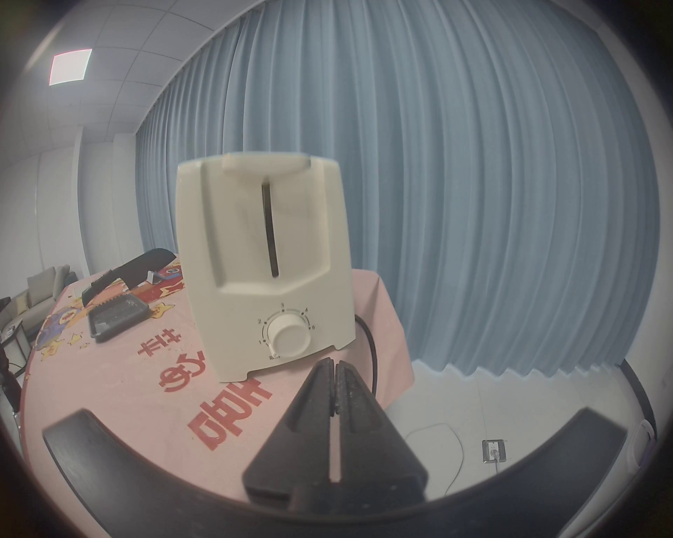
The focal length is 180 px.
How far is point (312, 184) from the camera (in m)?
0.12
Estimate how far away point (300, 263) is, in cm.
12.4
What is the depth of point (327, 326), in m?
0.14
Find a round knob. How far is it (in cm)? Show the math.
Position in the image: (290, 335)
Edges: (265, 336), (310, 333)
Size in pixels = √((310 - 265)² + (336 - 333)²) = 45 px
True size ≈ 3.1 cm
Distance from the camera = focal length × true size / size in pixels = 180 × 3.1 / 45 = 12.4 cm
